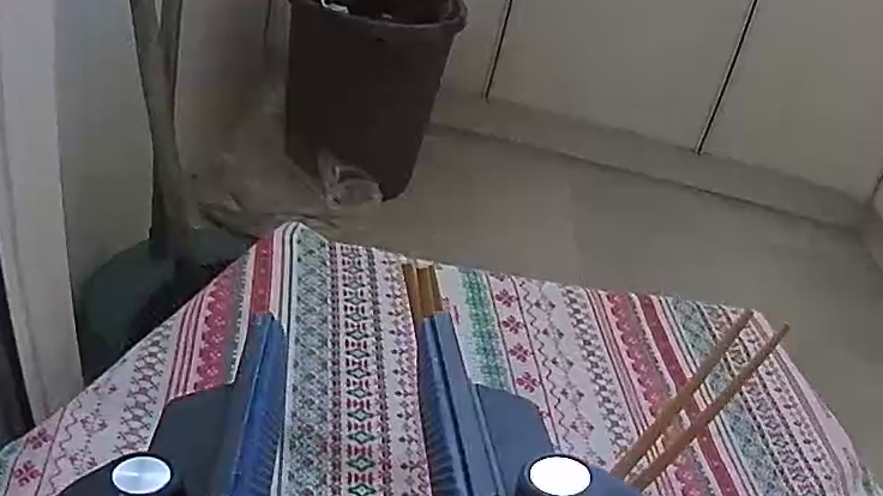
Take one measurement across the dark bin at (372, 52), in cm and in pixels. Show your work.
True size ~ 21.5 cm
Opposite edges: (289, 48), (434, 98)
Apparent size = sqrt((434 - 289)**2 + (98 - 48)**2) = 153 px
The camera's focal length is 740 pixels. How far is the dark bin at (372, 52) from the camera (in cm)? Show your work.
Depth = focal length * true size / apparent size = 740 * 21.5 / 153 = 104.0 cm
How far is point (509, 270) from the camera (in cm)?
103.2
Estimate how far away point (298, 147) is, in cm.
107.0
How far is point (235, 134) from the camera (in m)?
1.105
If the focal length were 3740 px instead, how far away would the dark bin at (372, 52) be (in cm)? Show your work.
Depth = focal length * true size / apparent size = 3740 * 21.5 / 153 = 525.6 cm
